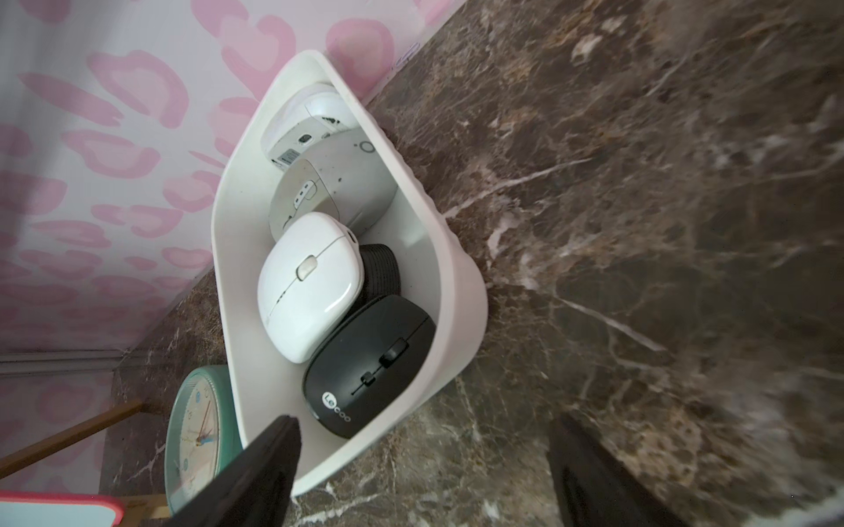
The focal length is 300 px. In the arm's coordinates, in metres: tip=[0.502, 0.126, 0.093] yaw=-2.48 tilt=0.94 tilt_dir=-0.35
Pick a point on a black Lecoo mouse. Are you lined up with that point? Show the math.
Black Lecoo mouse: pixel (370, 365)
Going straight down, the gripper lands at: (506, 405)
Error right in the image ≈ -0.058 m
Error up in the image ≈ 0.018 m
Image right, in the arm's axes = (cos(yaw), sin(yaw)) = (cos(-2.48), sin(-2.48)) = (-0.789, -0.614)
Image up, in the arm's axes = (-sin(yaw), cos(yaw)) = (0.614, -0.789)
Move = error right · image right + error up · image up = -0.058 · (-0.789, -0.614) + 0.018 · (0.614, -0.789) = (0.057, 0.021) m
Target = tip + move = (0.502, 0.126) + (0.057, 0.021) = (0.559, 0.147) m
Distance to move = √(0.057² + 0.021²) = 0.061 m
Lined up (within 0.02 m)? 0.061 ≥ 0.02, so no
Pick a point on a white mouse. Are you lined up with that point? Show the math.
White mouse: pixel (308, 284)
Going straight down, the gripper lands at: (506, 405)
Error right in the image ≈ -0.084 m
Error up in the image ≈ 0.059 m
Image right, in the arm's axes = (cos(yaw), sin(yaw)) = (cos(-2.48), sin(-2.48)) = (-0.789, -0.614)
Image up, in the arm's axes = (-sin(yaw), cos(yaw)) = (0.614, -0.789)
Move = error right · image right + error up · image up = -0.084 · (-0.789, -0.614) + 0.059 · (0.614, -0.789) = (0.103, 0.005) m
Target = tip + move = (0.502, 0.126) + (0.103, 0.005) = (0.605, 0.131) m
Distance to move = √(0.103² + 0.005²) = 0.103 m
Lined up (within 0.02 m)? 0.103 ≥ 0.02, so no
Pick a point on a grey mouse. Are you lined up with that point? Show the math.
Grey mouse: pixel (334, 191)
Going straight down, the gripper lands at: (506, 405)
Error right in the image ≈ -0.084 m
Error up in the image ≈ 0.119 m
Image right, in the arm's axes = (cos(yaw), sin(yaw)) = (cos(-2.48), sin(-2.48)) = (-0.789, -0.614)
Image up, in the arm's axes = (-sin(yaw), cos(yaw)) = (0.614, -0.789)
Move = error right · image right + error up · image up = -0.084 · (-0.789, -0.614) + 0.119 · (0.614, -0.789) = (0.139, -0.042) m
Target = tip + move = (0.502, 0.126) + (0.139, -0.042) = (0.641, 0.084) m
Distance to move = √(0.139² + (-0.042)²) = 0.145 m
Lined up (within 0.02 m)? 0.145 ≥ 0.02, so no
